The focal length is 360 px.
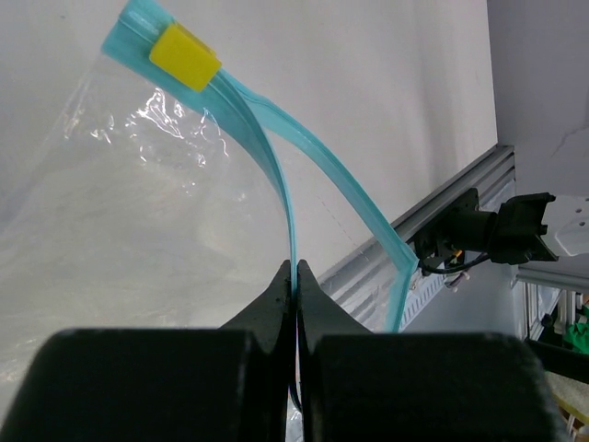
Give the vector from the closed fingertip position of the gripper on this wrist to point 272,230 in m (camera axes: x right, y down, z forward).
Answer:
(-0.021, -0.007, 0.194)

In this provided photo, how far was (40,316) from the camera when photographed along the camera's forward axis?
0.695 ft

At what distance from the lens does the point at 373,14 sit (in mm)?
396

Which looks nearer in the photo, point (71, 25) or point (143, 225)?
point (71, 25)

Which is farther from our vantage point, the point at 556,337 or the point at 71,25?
the point at 556,337

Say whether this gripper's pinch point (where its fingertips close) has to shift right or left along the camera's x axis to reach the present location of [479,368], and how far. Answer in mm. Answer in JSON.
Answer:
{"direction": "right", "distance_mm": 18}

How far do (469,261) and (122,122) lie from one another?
0.533 meters

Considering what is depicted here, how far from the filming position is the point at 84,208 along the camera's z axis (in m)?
0.225

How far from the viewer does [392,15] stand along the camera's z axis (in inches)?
16.51

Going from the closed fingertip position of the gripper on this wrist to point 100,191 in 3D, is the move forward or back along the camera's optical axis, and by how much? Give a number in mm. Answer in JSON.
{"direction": "forward", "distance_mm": 82}

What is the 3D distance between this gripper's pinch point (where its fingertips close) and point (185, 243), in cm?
16.0

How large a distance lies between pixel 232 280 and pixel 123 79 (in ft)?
0.581

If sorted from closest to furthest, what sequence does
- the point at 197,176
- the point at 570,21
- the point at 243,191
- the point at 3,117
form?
the point at 3,117 < the point at 197,176 < the point at 243,191 < the point at 570,21

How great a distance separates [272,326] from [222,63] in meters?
0.255

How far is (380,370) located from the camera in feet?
0.101

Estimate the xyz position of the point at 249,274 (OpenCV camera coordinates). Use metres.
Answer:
(-0.043, 0.051, 0.329)

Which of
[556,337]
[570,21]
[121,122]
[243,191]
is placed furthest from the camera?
[556,337]

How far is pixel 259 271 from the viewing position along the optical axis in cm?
33.5

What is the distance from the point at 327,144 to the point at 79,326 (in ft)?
0.868

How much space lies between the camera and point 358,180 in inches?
16.04

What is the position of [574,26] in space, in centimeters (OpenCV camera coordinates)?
(45.5, -31.4, 57.8)

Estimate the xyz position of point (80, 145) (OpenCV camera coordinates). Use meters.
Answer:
(-0.135, -0.046, 0.221)

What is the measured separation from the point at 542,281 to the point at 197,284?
0.803 meters

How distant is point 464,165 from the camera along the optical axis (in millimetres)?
588

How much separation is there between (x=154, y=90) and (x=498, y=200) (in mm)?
662

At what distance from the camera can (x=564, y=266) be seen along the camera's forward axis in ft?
2.433

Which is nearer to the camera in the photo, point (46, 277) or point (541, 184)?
point (46, 277)
